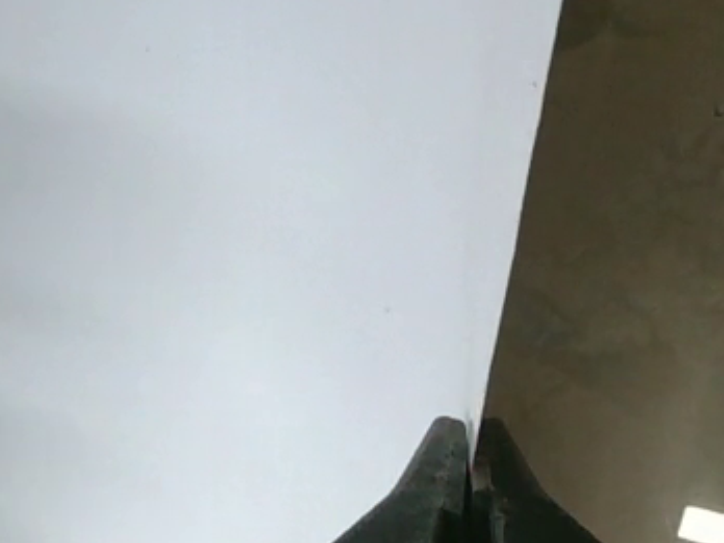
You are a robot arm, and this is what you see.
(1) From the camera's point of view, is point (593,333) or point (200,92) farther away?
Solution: That would be point (200,92).
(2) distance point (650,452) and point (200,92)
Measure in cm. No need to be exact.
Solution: Straight line: 16 cm.
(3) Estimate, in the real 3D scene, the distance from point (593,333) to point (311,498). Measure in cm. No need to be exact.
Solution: ~10 cm
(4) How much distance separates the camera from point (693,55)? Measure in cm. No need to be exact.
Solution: Roughly 20 cm from the viewpoint.
